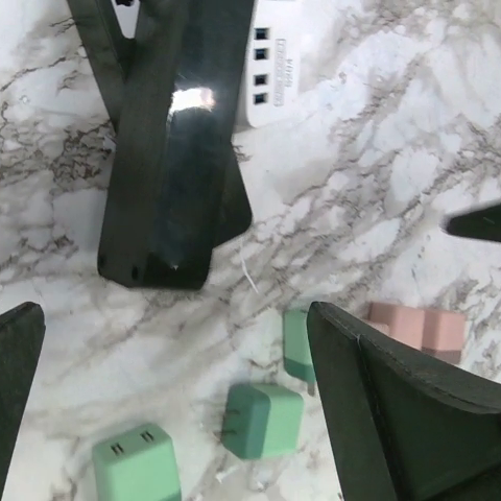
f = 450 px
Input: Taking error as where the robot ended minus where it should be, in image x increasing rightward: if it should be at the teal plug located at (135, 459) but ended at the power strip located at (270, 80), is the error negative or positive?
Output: positive
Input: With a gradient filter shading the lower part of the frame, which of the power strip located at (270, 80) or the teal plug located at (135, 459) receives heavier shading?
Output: the teal plug
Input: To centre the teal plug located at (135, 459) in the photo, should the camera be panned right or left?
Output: left
